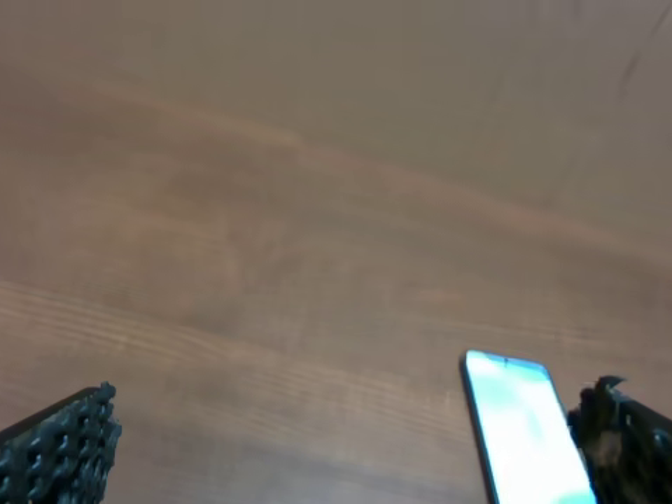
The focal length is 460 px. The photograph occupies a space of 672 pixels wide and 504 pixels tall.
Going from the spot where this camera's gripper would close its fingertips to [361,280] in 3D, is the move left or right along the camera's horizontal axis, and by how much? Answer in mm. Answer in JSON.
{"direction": "right", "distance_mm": 25}

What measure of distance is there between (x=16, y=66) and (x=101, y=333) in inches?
17.78

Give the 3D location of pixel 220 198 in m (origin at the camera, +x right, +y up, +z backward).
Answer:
(-0.115, 0.054, -0.453)

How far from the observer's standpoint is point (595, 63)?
54.6cm

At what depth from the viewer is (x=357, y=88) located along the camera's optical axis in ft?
1.912

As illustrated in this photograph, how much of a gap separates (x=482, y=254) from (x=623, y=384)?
18.1 cm

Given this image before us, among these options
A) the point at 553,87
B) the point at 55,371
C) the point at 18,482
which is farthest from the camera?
the point at 553,87

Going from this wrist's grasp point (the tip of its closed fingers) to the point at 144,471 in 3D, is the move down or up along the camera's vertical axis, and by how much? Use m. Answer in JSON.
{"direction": "down", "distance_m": 0.084}

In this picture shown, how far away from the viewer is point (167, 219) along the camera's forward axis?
406mm

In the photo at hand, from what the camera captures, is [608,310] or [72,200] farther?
[608,310]

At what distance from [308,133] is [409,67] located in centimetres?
15.6

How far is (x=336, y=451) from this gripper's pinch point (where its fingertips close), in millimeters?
205

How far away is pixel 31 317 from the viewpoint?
0.294m

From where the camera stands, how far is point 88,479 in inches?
3.32

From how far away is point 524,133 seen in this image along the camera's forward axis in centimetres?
60.1

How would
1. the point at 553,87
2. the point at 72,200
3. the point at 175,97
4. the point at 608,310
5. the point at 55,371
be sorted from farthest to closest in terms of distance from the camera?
the point at 175,97 → the point at 553,87 → the point at 608,310 → the point at 72,200 → the point at 55,371

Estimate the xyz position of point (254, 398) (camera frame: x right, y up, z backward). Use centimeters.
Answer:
(-5.3, -9.4, -29.3)

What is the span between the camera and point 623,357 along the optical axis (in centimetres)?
42.9

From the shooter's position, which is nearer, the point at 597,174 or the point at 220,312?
the point at 220,312

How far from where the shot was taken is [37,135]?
17.88 inches

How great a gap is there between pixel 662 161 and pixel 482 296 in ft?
1.235

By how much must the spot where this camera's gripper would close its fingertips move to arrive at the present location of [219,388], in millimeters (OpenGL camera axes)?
(-74, -54, -196)

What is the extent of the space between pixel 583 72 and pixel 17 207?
618mm

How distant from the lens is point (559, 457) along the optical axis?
12.31 inches

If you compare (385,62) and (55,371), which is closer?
(55,371)

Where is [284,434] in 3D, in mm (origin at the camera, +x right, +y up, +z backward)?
(-32, -112, -279)

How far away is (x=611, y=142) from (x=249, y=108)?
0.481 meters
